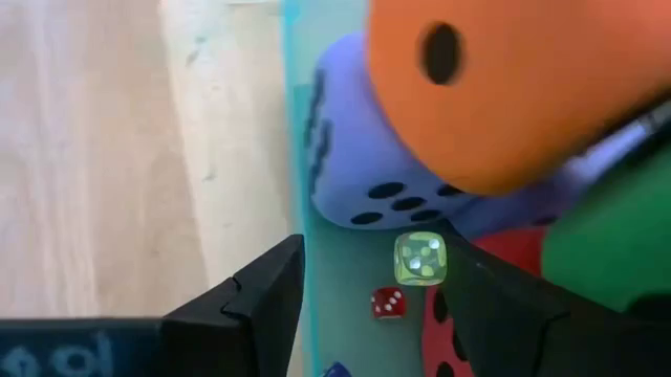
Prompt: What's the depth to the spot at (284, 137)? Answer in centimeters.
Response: 21.5 cm.

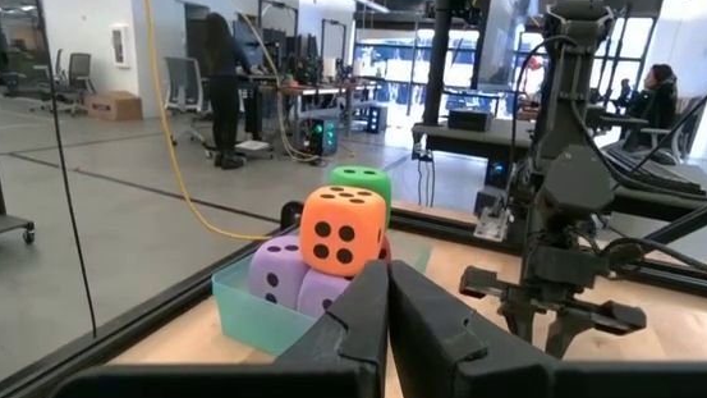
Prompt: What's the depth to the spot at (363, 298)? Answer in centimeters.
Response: 8.2 cm.

